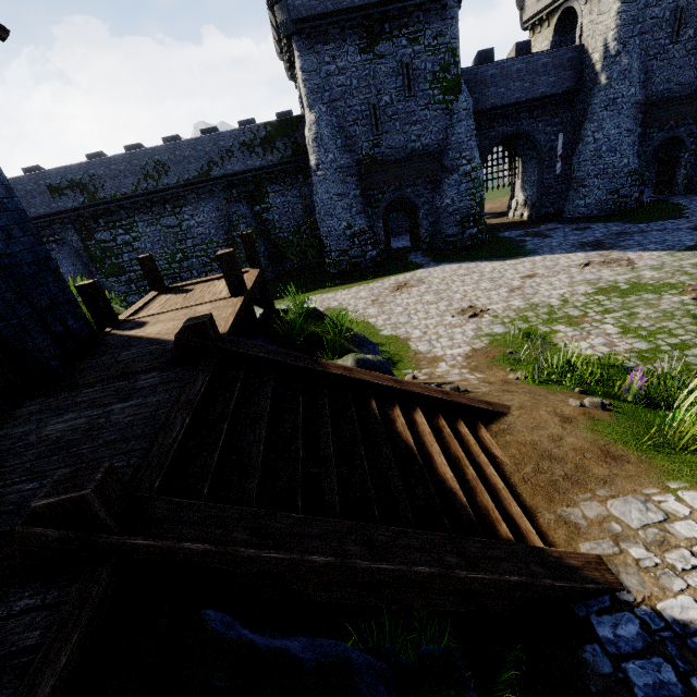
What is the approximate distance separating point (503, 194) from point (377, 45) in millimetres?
32483

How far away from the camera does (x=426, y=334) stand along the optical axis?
13.2 m

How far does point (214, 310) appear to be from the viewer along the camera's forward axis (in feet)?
23.4

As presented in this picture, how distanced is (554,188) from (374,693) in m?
34.9

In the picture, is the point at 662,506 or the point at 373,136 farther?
the point at 373,136

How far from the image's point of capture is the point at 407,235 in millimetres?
32812

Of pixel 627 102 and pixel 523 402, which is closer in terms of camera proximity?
pixel 523 402

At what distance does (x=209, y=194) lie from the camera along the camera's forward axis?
84.0ft

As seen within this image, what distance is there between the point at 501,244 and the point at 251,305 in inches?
831

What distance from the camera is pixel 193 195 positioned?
84.1 feet

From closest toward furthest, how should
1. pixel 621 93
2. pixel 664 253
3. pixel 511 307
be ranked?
pixel 511 307
pixel 664 253
pixel 621 93

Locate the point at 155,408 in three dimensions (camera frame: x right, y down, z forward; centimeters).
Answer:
(-224, 70, 404)

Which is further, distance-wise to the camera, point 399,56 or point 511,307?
point 399,56

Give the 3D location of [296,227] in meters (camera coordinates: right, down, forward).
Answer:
(-4.07, -9.54, 27.39)

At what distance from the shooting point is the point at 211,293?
905cm

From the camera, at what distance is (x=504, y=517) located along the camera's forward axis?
4.10 meters

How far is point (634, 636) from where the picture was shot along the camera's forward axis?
10.00ft

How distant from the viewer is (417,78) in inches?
849

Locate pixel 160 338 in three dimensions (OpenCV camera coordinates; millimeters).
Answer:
(-3369, -186, 6250)

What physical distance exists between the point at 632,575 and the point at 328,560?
10.3 feet

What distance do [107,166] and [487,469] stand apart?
1181 inches

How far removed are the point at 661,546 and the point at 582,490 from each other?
87 centimetres

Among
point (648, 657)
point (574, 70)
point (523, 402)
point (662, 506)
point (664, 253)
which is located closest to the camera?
point (648, 657)
